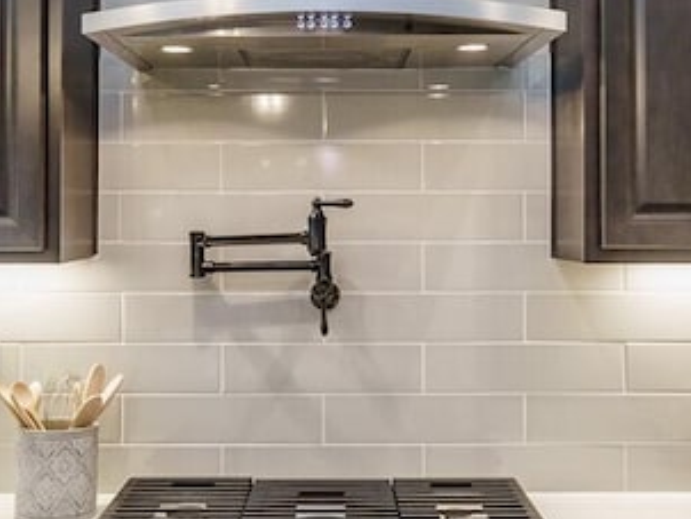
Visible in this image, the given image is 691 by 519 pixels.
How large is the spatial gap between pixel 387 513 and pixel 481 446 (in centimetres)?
38

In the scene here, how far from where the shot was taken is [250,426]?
2.26 meters

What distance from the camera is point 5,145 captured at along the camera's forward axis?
1.91 metres

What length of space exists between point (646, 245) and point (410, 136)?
55 cm

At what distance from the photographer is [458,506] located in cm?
199

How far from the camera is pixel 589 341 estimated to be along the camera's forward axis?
2.27m

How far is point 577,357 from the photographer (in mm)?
2270

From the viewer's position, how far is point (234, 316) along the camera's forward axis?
2.25 metres

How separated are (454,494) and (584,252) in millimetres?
518

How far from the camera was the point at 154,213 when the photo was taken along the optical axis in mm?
2244

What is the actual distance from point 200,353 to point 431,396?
0.48m

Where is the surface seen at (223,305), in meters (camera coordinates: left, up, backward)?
(0.25, -0.09, -2.25)

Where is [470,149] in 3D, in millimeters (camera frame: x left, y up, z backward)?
(-253, 224, -2253)

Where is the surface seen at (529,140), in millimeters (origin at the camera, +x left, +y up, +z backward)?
(-374, 242, -2253)

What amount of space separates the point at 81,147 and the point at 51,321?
1.25 ft

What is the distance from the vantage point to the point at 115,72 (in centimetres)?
222

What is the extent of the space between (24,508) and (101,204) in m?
0.62

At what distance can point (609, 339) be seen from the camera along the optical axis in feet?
7.45
